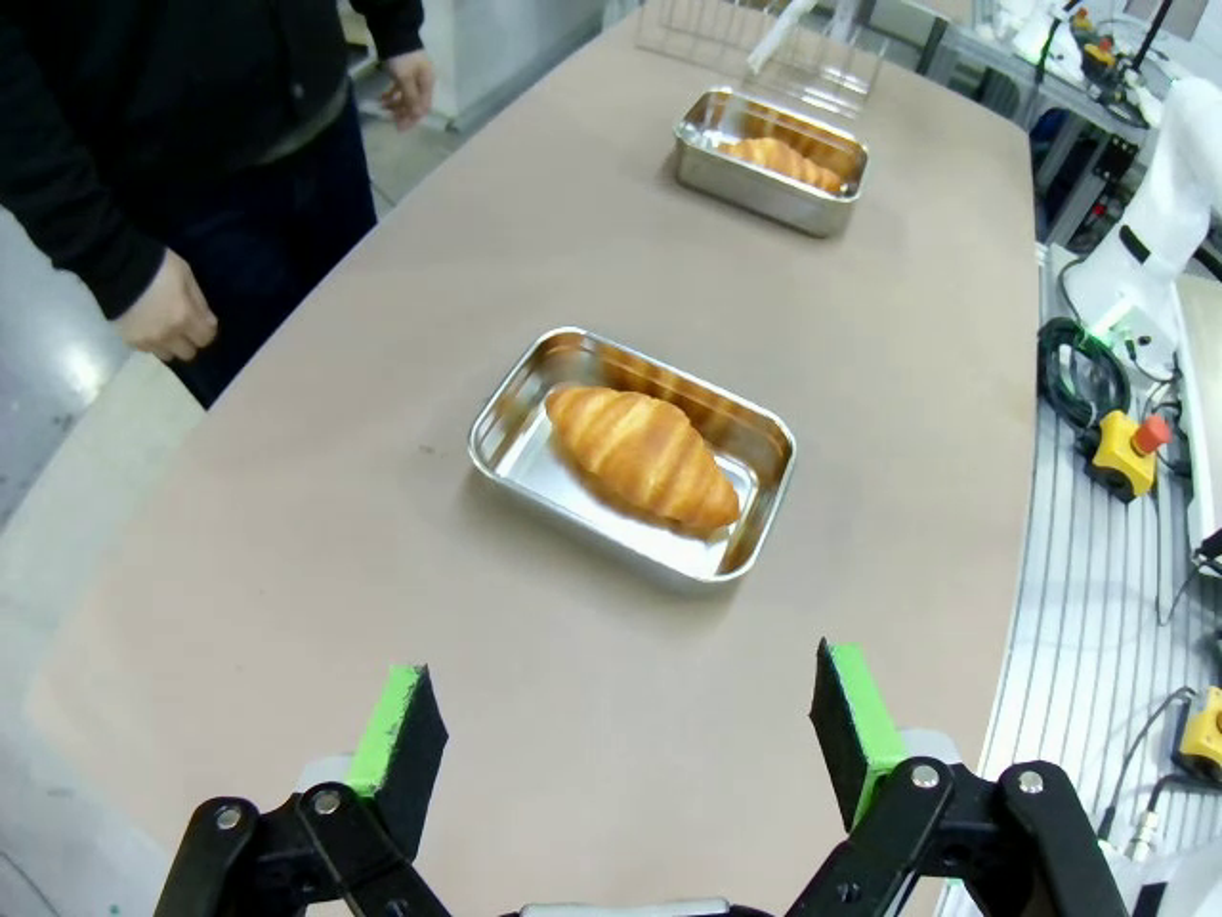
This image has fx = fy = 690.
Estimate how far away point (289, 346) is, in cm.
48.8
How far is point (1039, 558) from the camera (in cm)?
63.0
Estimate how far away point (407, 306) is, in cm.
52.0
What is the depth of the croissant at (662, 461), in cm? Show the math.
Real size ≈ 14.3 cm
Edge pixels: (546, 403), (736, 498)
Apparent size = √((736 - 546)² + (498 - 403)²) = 212 px
Distance from the camera = focal length · real size / apparent size = 690 · 14.3 / 212 = 46.5 cm
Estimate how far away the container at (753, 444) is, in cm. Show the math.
Real size ≈ 20.0 cm
Edge pixels: (499, 386), (772, 523)
Apparent size = √((772 - 499)² + (523 - 386)²) = 305 px
Distance from the camera = focal length · real size / apparent size = 690 · 20.0 / 305 = 45.2 cm
